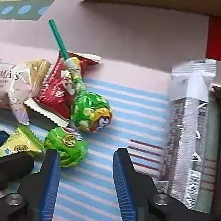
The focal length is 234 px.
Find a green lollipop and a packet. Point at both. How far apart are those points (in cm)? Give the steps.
Green lollipop: pixel (67, 140), depth ≈ 13.0 cm
Packet: pixel (17, 145), depth ≈ 14.9 cm
Offset in the image plane ≈ 3.6 cm
Depth offset = 14.9 - 13.0 = 1.9 cm
Total distance = sqrt(offset in the image plane^2 + depth offset^2) = sqrt(3.6^2 + 1.9^2) = 4.1 cm
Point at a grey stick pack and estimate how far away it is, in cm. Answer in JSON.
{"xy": [187, 131], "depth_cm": 11.9}
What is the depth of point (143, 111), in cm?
15.2
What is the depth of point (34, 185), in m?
0.088
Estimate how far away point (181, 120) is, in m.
0.124
